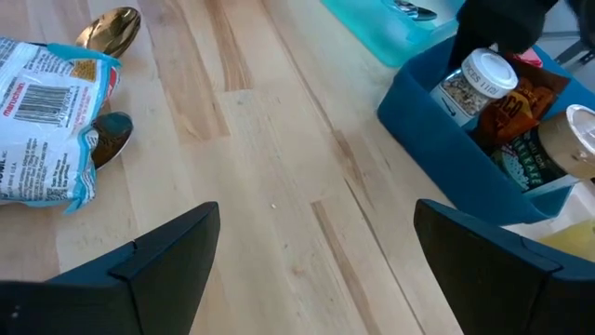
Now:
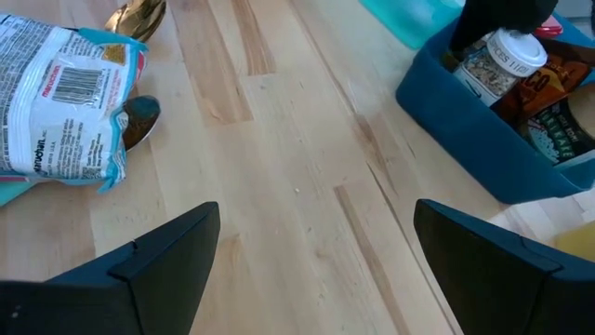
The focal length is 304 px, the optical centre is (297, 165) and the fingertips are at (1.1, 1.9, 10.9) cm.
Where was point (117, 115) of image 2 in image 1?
[86, 134]
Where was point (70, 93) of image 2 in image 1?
[34, 112]
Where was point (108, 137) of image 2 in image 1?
[75, 156]
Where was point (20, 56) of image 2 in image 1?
out of view
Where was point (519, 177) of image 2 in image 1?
[490, 200]
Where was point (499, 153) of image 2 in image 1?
[473, 174]
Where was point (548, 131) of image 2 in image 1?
[519, 157]
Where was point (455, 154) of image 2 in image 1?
[431, 170]
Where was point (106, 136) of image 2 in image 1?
[73, 155]
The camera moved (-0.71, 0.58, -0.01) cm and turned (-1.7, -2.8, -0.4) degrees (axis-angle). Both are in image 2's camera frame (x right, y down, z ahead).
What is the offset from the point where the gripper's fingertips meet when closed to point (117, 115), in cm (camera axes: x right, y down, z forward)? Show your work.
In image 1: (86, 134)
Lens distortion: small, but there's too little parallax to triangulate reliably
Depth by eye ≈ 19.8 cm
Right of the camera = (x - centre x) · depth / focal length = (117 - 297) · 19.8 / 304 = -11.7 cm
Down from the camera = (y - centre y) · depth / focal length = (115 - 165) · 19.8 / 304 = -3.3 cm
From the fingertips = (right, down, depth) - fingertips = (-11.7, -3.3, 19.8) - (1.1, 1.9, 10.9) = (-12.8, -5.2, 8.9) cm
Is that point where the fingertips would close? no
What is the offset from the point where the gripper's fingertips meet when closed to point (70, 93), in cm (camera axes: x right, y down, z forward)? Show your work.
In image 1: (34, 112)
Lens distortion: small
With the camera's turn undone = (34, 112) rotated by (1.7, 2.8, 0.4) degrees = (58, 103)
Disparity in x = 58 - 70 = -12 px
Pixels from centre = 58 - 297 = -239 px
Depth = (focal length · move right - pixels from centre · move ahead) / disparity = (304 · (-0.71) - (-239) · (-0.01)) / (-12) = (-215.84 - 2.39) / (-12) = -218.23 / (-12) = 18.2 cm
Right of the camera ≈ -13.8 cm
Down from the camera ≈ -4.4 cm
From the fingertips = (right, down, depth) - fingertips = (-13.8, -4.4, 18.2) - (1.1, 1.9, 10.9) = (-14.9, -6.3, 7.3) cm
Is that point where the fingertips would close? no
